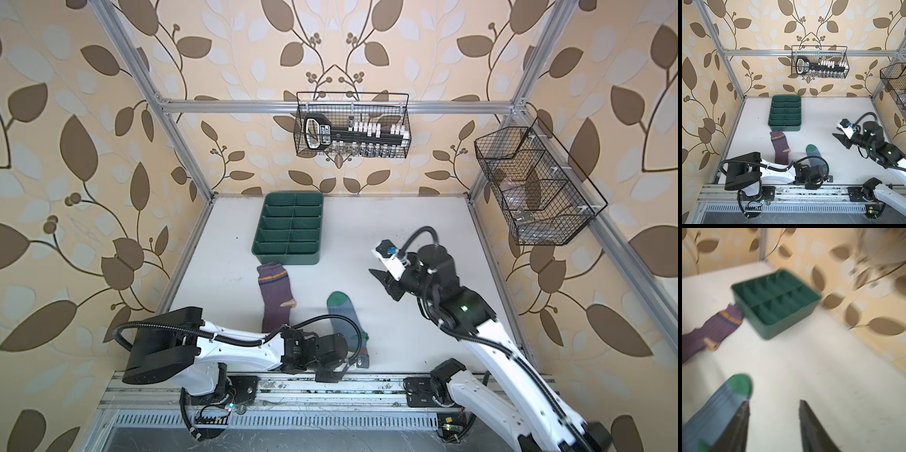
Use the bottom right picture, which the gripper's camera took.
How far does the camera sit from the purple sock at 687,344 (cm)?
33.6 cm
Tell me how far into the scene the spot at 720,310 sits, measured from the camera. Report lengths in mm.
460 mm
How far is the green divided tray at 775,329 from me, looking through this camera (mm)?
407 mm
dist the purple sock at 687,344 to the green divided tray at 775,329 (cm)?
27.3 cm
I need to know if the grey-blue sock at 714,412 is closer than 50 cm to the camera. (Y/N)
Y
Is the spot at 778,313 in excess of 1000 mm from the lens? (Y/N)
N
